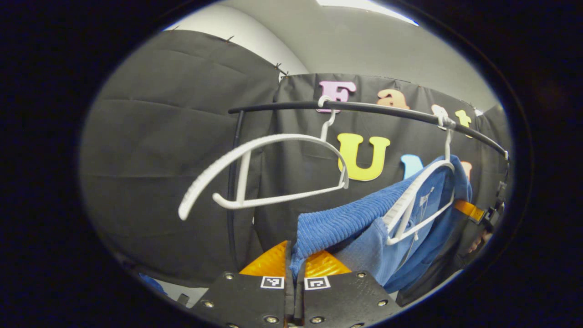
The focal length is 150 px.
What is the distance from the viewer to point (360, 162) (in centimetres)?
82.0

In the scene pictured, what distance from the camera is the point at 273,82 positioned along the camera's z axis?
1073mm

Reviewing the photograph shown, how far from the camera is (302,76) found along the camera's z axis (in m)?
1.029

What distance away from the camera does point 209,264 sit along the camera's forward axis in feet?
2.216

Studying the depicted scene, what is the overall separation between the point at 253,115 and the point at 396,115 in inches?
35.40

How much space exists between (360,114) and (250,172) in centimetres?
85.6

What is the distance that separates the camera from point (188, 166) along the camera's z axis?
593 mm

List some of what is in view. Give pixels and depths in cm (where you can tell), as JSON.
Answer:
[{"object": "black rail", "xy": [378, 109], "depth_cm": 19.8}, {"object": "blue corduroy garment", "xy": [345, 221]}, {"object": "white hanger", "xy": [416, 200]}]

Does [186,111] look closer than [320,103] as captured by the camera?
No

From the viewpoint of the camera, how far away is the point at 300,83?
101.7cm

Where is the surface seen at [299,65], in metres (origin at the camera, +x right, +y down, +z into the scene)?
(0.130, -1.909, 1.865)

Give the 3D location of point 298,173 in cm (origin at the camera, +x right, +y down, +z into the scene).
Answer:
(4.3, 5.0, 91.0)

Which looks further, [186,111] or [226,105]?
[226,105]

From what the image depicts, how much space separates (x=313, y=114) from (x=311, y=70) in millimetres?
2176

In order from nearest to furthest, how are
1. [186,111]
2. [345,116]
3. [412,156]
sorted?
[186,111] → [412,156] → [345,116]

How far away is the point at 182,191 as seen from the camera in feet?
1.865

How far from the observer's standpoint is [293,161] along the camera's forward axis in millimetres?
925

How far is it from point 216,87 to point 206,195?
728mm
